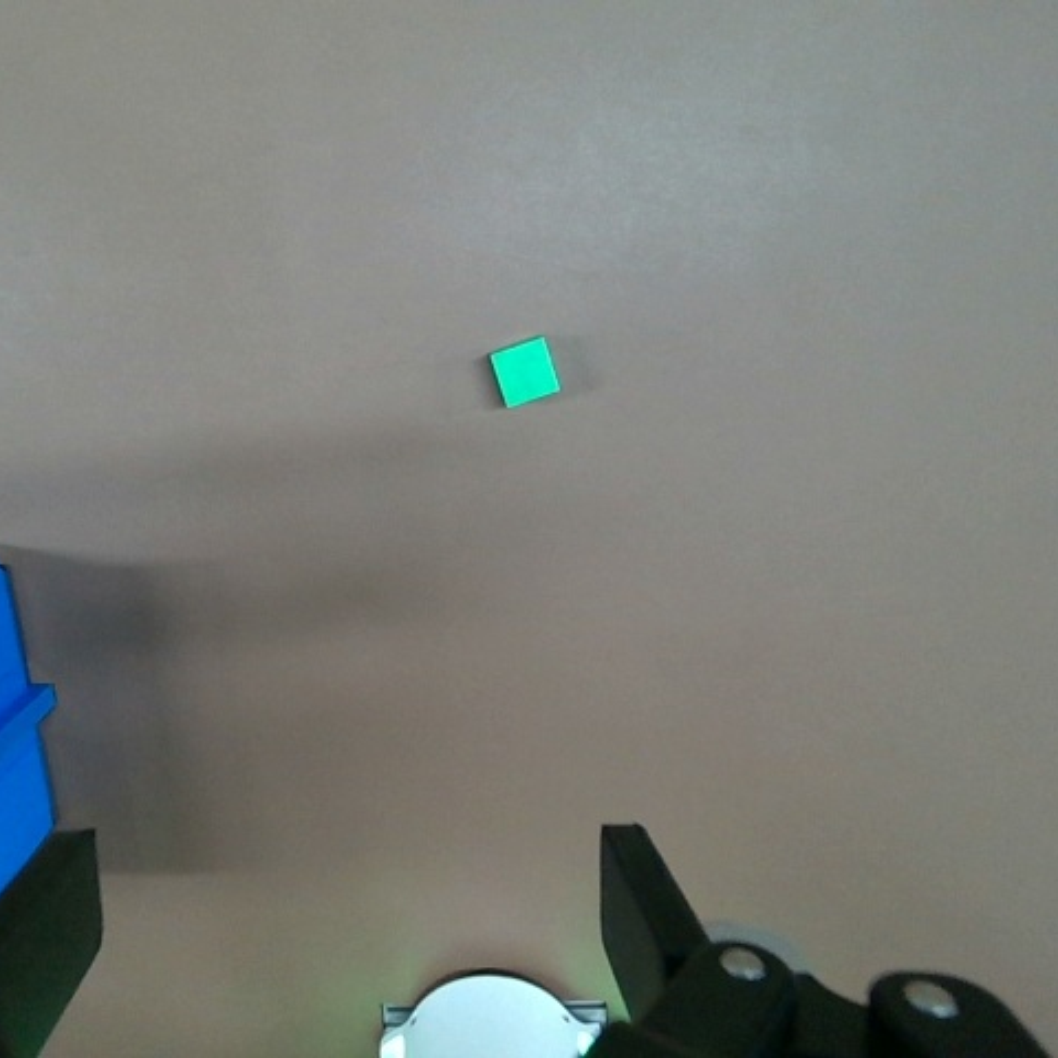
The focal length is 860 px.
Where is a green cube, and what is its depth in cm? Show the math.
Pixel: (525, 375)
Edge pixels: (496, 381), (552, 363)
Size in the image = sqrt((552 - 496)^2 + (381 - 363)^2) = 59 px
True size: about 3.7 cm
Depth = focal length * true size / size in the image = 860 * 3.7 / 59 = 53.9 cm
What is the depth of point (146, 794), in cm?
67.6
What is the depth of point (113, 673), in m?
0.649
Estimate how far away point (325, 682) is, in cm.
63.3
